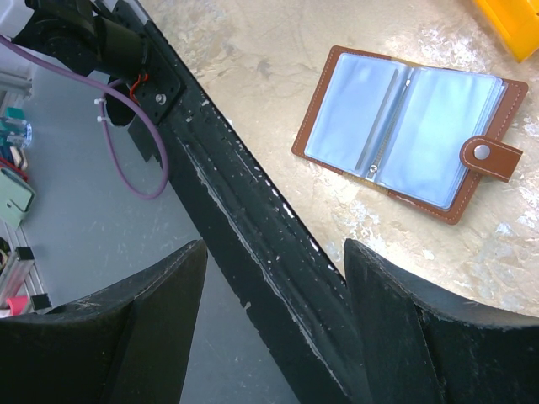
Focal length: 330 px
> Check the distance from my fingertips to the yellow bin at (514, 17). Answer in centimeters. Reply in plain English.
Approximately 19.9 cm.
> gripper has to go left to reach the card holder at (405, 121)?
No.
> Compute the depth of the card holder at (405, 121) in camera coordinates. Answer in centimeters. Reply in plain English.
The card holder at (405, 121) sits about 25.4 cm away.
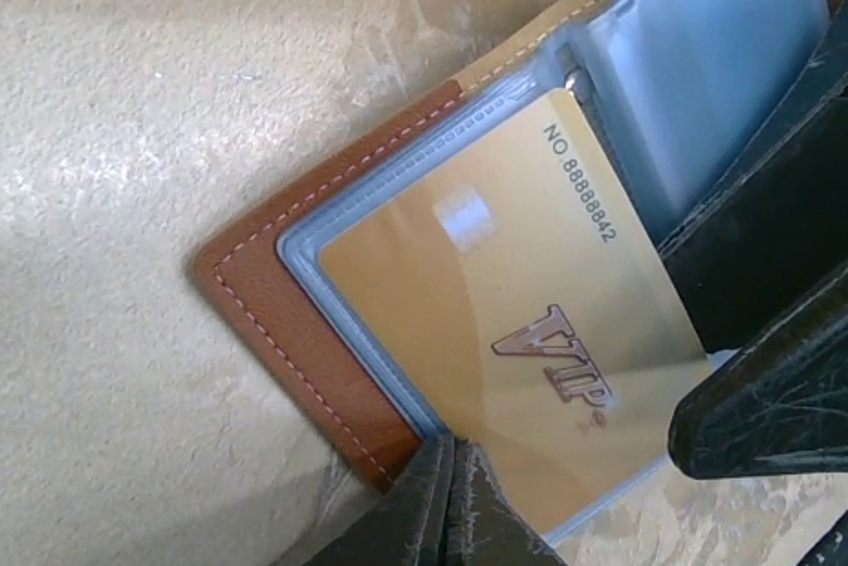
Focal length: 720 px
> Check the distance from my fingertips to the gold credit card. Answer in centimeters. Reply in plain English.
Approximately 4.1 cm.
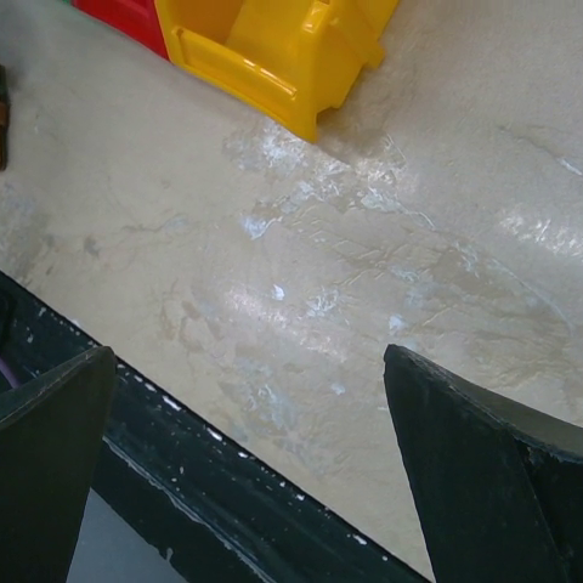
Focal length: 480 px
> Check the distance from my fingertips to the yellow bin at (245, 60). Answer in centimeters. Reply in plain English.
Approximately 18.8 cm.
